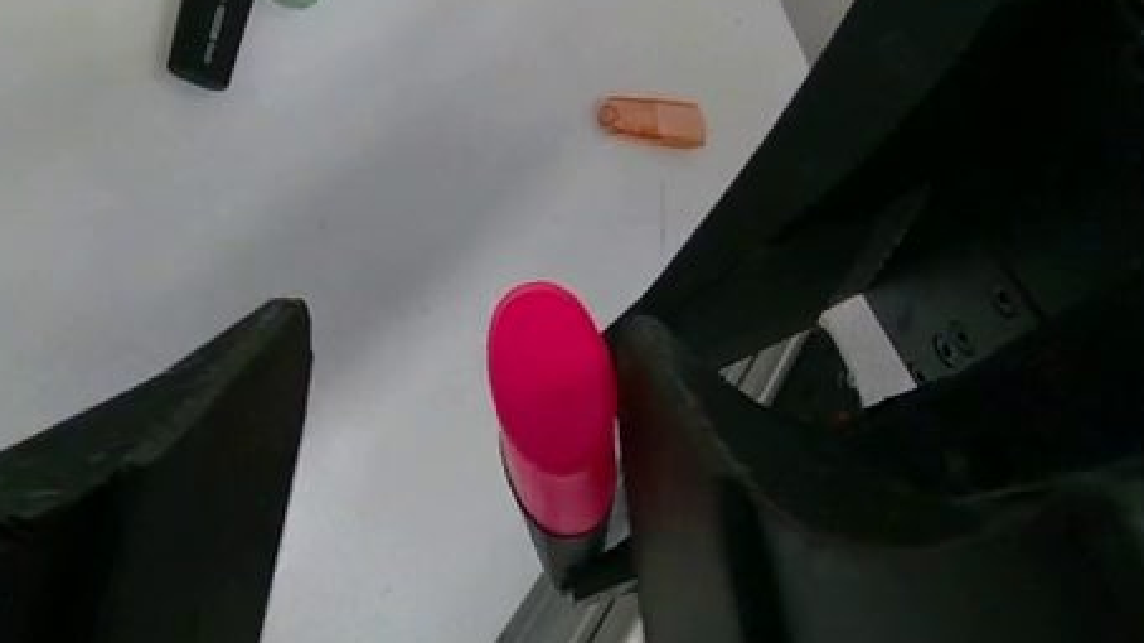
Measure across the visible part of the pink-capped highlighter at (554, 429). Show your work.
Physical size ≈ 1.5 cm
Edge pixels: (502, 439), (614, 419)
Size in the image = √((614 - 502)² + (439 - 419)²) = 114 px
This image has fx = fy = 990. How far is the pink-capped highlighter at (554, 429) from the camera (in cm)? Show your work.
Distance from the camera = focal length · physical size / size in the image = 990 · 1.5 / 114 = 13.0 cm
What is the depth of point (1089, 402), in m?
0.117
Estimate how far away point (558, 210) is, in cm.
50.5
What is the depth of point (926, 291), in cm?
17.5
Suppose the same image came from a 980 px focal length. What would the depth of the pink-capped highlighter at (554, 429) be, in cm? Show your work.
Distance from the camera = focal length · physical size / size in the image = 980 · 1.5 / 114 = 12.9 cm
